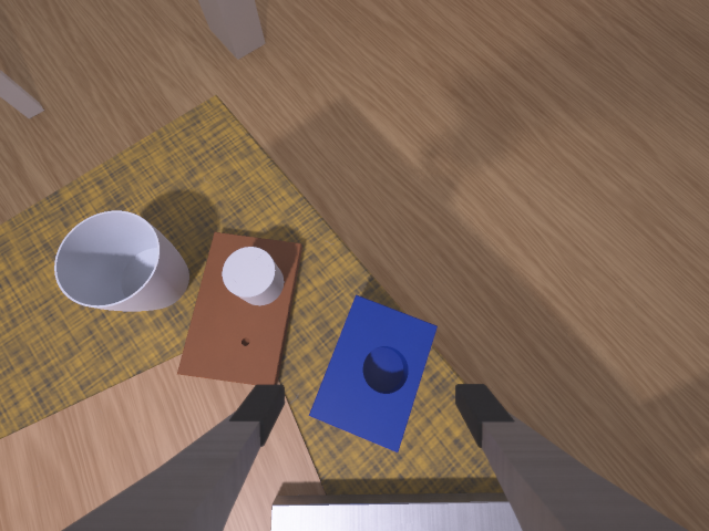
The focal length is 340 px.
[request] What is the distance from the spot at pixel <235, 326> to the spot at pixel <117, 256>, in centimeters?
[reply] 9.3
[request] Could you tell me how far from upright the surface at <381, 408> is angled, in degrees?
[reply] 90
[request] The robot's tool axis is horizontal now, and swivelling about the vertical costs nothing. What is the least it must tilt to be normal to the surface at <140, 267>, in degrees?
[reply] 90
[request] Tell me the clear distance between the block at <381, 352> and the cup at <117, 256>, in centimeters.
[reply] 10.8
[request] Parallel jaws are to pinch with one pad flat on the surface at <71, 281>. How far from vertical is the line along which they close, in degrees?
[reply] 88
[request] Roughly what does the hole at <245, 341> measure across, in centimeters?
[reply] 0.5
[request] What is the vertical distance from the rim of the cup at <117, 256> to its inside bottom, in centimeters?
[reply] 4.7
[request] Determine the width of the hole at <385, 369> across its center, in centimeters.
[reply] 2.2
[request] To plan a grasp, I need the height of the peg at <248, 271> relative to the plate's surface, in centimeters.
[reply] 3.1
